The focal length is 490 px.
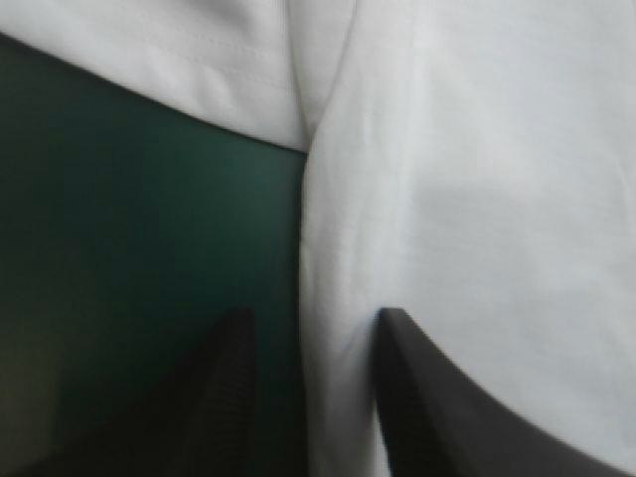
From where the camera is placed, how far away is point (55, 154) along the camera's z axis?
11.8 centimetres

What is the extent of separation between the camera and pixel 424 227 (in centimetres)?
12.7

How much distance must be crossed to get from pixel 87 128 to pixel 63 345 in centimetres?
5.2

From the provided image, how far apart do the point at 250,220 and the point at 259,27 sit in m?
0.046

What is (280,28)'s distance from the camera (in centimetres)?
11.8

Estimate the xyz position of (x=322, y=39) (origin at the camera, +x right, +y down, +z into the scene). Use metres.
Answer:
(0.002, -0.043, 0.121)

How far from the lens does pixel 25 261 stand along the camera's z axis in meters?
0.115

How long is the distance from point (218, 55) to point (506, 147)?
0.257ft

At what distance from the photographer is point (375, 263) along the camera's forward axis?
4.74 inches

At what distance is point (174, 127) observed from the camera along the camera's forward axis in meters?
0.122

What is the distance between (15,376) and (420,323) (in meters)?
0.096

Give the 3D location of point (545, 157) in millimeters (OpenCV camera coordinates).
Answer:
(63, -15, 134)

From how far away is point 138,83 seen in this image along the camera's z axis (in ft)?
0.376

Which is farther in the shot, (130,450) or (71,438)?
(71,438)

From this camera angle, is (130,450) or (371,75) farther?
(371,75)

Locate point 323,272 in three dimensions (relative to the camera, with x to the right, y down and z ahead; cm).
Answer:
(0.2, 1.4, 11.8)

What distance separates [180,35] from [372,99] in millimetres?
48

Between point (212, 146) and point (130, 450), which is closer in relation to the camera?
point (130, 450)

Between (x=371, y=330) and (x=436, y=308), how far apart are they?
0.019 meters

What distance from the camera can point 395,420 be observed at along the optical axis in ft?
0.326

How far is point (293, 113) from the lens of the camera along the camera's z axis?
120 millimetres
